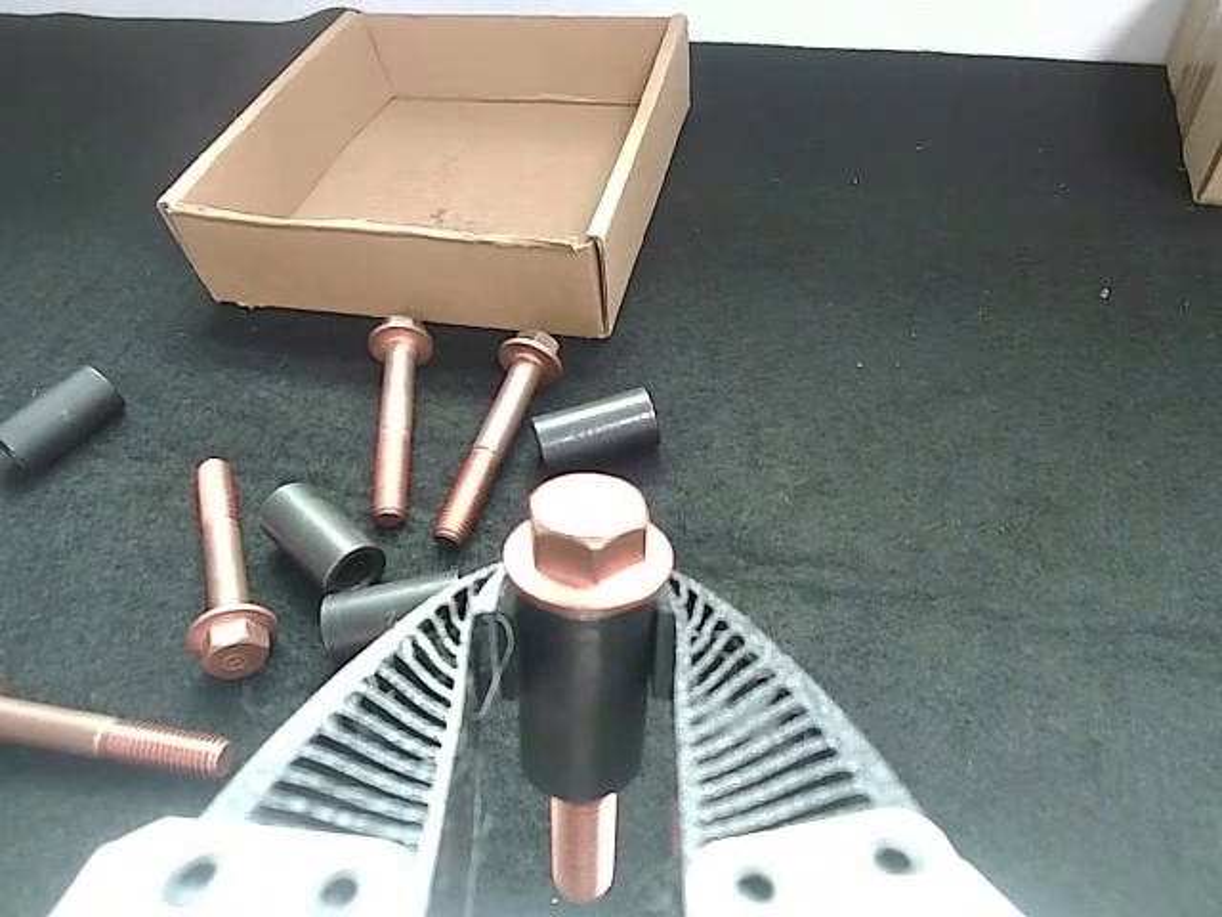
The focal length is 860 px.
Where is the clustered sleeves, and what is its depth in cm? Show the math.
Pixel: (325, 539)
Endpoints: (296, 563), (345, 515)
Size in pixels = √((345 - 296)² + (563 - 515)²) = 69 px
Actual size ≈ 1.8 cm
Distance = focal length · actual size / size in pixels = 860 · 1.8 / 69 = 22.4 cm
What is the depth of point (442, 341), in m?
0.309
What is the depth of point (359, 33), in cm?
40.1
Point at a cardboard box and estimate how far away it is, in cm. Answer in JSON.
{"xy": [392, 264], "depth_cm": 28.8}
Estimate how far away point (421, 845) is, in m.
0.079
